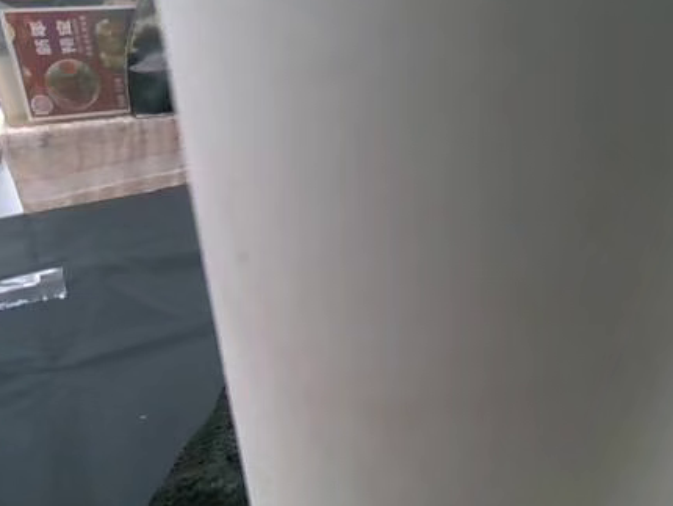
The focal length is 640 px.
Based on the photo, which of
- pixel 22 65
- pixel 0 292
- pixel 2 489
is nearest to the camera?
pixel 2 489

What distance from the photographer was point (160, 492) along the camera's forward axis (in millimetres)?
69

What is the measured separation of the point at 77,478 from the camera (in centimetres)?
34.0

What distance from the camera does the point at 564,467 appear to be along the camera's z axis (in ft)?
0.176

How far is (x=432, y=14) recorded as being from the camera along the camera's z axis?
4.3cm

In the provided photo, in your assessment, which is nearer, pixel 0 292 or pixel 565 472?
pixel 565 472

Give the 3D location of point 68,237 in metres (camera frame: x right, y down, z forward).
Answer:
(-0.265, -0.015, 0.655)

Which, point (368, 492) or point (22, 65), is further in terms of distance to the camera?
point (22, 65)

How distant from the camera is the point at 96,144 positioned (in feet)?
3.960

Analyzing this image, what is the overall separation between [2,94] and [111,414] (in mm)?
973

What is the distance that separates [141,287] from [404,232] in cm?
52.0

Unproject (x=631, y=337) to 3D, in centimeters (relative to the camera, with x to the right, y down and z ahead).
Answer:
(2.3, 0.7, 4.8)

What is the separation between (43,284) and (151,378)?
0.196 metres

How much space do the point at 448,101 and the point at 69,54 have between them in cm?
126.5

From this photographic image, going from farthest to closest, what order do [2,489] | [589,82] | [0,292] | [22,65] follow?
[22,65], [0,292], [2,489], [589,82]

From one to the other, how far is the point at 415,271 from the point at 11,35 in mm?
1267

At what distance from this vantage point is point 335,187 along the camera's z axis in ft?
0.158

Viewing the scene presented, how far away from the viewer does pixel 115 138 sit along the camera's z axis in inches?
47.74

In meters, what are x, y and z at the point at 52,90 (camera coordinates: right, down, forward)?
(-0.501, -0.288, 1.187)

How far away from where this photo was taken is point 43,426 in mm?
383

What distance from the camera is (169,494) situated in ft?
0.224

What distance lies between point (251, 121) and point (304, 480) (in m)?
0.034

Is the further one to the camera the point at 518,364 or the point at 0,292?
the point at 0,292
